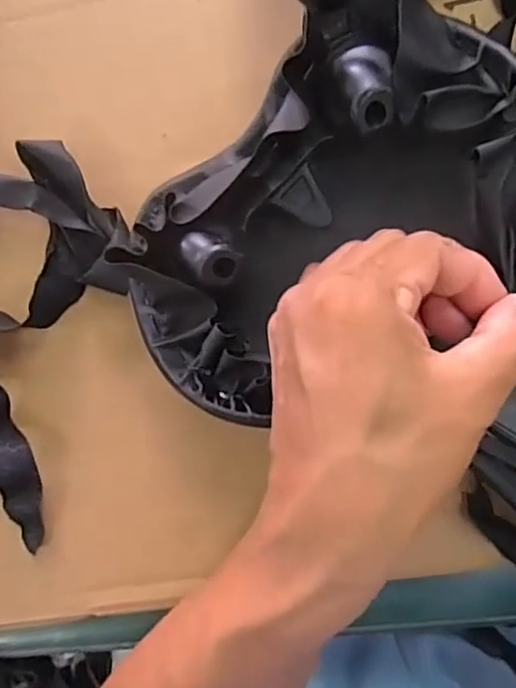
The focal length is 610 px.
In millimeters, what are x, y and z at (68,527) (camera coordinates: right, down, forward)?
(-89, 84, 300)

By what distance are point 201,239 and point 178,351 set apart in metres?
0.046

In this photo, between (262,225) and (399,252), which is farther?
(262,225)

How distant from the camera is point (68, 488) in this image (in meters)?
0.298

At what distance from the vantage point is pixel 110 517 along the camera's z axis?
0.300 meters

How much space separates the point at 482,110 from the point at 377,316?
0.091 m

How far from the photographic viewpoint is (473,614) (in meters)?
0.300

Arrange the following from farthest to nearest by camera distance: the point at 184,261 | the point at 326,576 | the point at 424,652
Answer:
1. the point at 424,652
2. the point at 184,261
3. the point at 326,576

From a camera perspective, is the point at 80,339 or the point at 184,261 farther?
the point at 80,339

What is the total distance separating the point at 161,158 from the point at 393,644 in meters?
0.331

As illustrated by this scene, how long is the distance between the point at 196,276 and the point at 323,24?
0.354 ft

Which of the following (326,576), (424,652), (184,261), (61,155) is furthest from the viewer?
(424,652)

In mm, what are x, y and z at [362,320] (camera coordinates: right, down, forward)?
(29, -8, 174)

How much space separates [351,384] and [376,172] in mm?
116

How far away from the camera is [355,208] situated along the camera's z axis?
0.251 meters

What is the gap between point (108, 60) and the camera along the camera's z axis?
304 mm

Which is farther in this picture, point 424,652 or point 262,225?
point 424,652

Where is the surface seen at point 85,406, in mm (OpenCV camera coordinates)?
(-82, 27, 295)

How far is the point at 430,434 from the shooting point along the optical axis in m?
0.175

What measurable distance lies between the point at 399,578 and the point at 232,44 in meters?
0.273

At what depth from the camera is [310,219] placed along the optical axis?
244mm

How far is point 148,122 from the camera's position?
0.296 m

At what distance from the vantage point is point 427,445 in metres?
0.175
